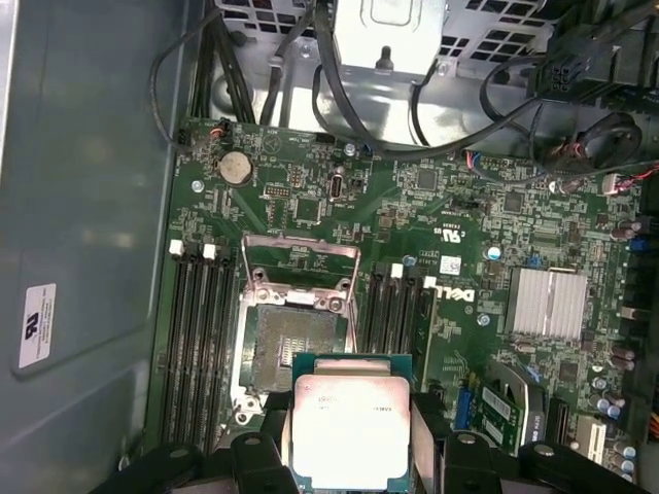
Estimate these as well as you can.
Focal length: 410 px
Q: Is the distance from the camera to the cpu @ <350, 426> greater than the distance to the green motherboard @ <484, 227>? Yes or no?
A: no
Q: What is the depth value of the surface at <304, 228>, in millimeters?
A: 266 mm
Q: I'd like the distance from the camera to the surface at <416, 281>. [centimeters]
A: 25.6 cm
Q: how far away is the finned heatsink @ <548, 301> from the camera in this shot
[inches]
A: 10.1 in
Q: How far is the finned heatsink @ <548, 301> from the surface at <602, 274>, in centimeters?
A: 4.8 cm
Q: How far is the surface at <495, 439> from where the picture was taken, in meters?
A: 0.217 m
